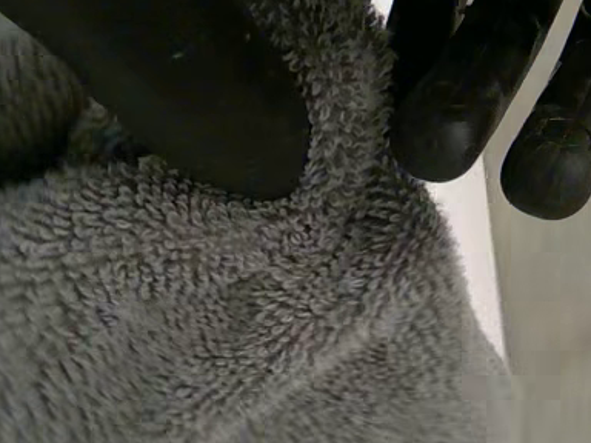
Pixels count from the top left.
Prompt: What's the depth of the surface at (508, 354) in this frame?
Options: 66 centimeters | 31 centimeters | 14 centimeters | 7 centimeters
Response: 66 centimeters

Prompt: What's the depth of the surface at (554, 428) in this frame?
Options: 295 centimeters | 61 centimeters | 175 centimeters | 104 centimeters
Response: 61 centimeters

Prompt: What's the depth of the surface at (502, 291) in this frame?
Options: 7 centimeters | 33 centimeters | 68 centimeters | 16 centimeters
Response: 68 centimeters

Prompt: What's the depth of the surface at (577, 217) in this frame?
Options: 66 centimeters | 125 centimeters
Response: 66 centimeters

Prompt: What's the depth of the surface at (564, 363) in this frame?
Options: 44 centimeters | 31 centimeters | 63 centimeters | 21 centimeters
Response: 63 centimeters

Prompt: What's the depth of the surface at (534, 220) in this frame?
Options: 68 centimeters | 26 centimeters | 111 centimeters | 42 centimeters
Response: 68 centimeters

